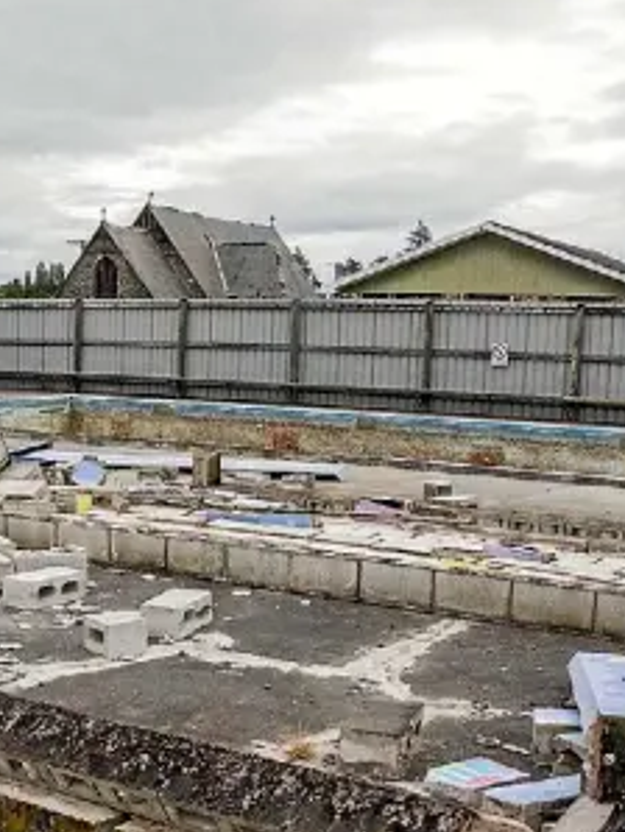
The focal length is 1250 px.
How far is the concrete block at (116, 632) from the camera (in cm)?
591.0
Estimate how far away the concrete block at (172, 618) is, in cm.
621.1
